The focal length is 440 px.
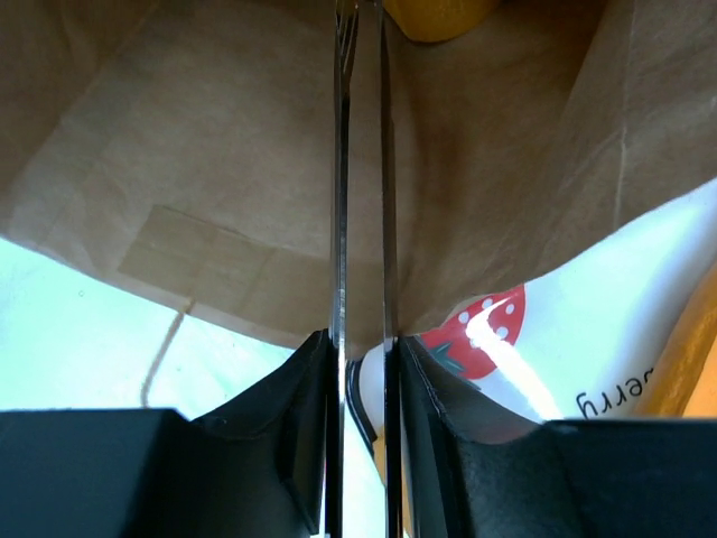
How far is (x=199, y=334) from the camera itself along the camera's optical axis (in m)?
0.29

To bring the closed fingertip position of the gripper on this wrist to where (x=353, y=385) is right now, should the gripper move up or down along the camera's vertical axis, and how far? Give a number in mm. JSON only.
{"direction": "down", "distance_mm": 48}

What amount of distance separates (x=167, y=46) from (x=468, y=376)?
285 millimetres

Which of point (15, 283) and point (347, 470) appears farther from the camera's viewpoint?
point (15, 283)

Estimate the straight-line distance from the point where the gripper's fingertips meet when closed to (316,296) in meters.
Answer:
0.12

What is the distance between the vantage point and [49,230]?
0.28 meters

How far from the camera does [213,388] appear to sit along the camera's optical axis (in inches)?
11.19

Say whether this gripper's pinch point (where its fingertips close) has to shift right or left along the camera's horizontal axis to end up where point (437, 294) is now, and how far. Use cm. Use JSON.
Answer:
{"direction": "right", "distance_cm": 4.1}

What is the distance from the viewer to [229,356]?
28.5 centimetres

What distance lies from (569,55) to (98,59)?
29.2cm

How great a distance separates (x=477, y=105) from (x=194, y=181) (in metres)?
0.18

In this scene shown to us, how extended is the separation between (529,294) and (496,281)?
42mm

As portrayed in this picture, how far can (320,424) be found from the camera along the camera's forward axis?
11.3 centimetres

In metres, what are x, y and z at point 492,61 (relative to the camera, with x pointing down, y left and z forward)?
(-0.132, -0.077, 0.268)

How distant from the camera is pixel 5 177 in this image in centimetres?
26.9

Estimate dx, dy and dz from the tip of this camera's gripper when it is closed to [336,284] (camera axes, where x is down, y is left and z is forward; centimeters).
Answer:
(-1.3, 1.7, 10.9)

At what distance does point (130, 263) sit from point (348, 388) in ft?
0.52

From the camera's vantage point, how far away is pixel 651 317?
0.26 metres

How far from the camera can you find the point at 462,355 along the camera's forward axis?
271 mm

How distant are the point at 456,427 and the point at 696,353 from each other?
213 mm

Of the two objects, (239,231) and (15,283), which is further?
(15,283)

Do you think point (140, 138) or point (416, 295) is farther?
point (140, 138)

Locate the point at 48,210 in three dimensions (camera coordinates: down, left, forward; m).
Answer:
(-0.042, 0.202, 0.276)

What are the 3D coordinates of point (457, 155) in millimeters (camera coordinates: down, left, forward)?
(-72, -54, 263)

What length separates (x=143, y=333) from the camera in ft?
0.95
